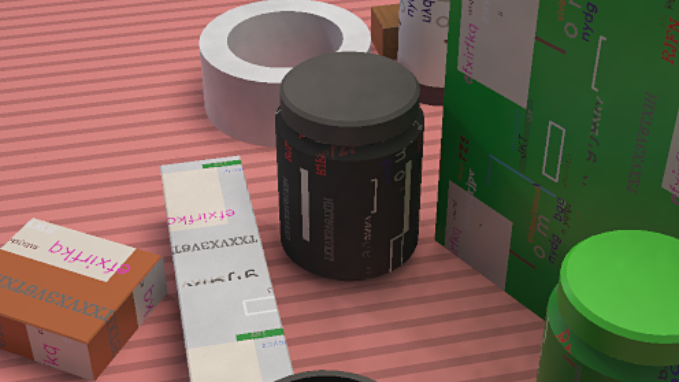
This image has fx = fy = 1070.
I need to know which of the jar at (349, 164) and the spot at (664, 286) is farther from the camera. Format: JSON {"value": "jar at (349, 164)"}
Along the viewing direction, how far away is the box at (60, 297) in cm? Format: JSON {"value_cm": 53.1}
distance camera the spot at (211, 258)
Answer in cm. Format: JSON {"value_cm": 53.5}
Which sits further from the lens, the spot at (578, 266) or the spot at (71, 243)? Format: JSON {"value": "spot at (71, 243)"}
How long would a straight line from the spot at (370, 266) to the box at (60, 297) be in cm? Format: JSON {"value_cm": 16.0}
